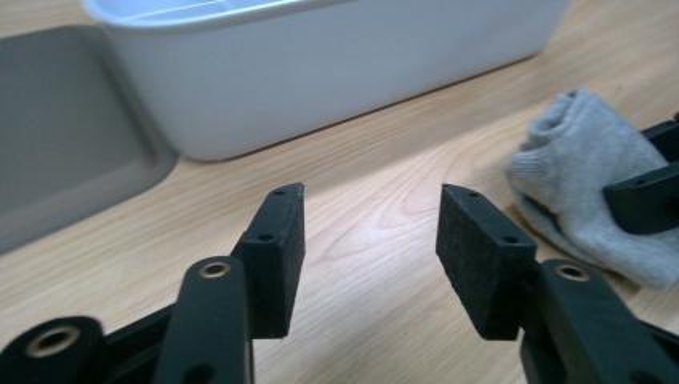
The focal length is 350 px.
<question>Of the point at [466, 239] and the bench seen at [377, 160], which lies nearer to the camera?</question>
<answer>Pretty sure it's the point at [466, 239].</answer>
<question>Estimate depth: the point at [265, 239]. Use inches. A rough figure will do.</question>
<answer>The camera is 3 inches from the point at [265, 239].</answer>
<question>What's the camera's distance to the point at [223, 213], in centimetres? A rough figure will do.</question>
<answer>Its depth is about 17 centimetres.</answer>
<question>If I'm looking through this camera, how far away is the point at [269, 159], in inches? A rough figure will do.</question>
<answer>About 8 inches.</answer>
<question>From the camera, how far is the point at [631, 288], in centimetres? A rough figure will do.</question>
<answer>About 14 centimetres.</answer>
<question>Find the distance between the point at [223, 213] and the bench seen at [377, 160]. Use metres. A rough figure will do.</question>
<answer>It's about 0.09 metres.</answer>
